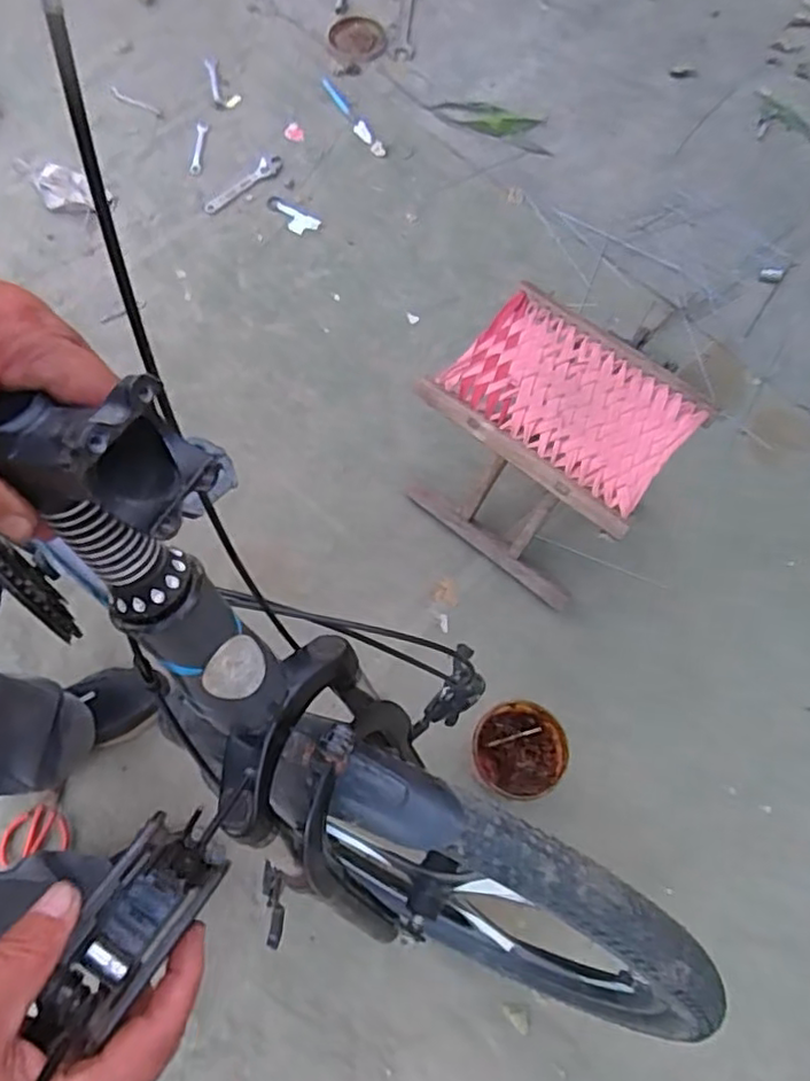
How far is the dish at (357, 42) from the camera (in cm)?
148.9
